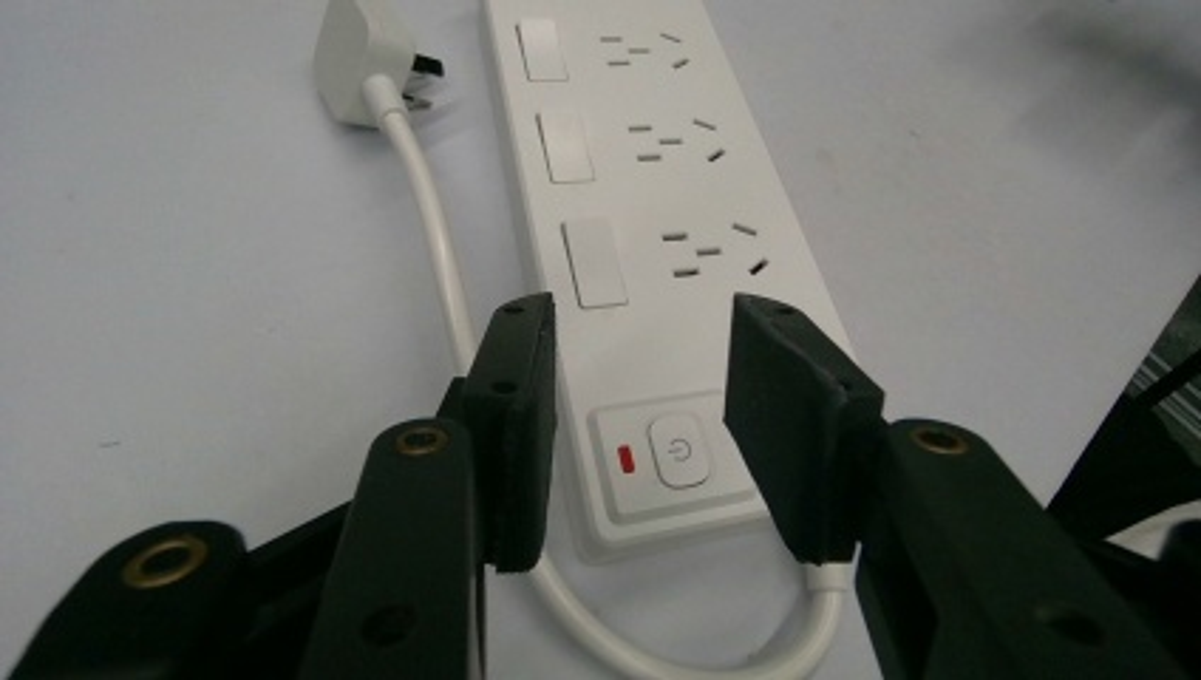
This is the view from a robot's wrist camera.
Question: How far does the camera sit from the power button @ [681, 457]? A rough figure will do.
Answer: 6 in.

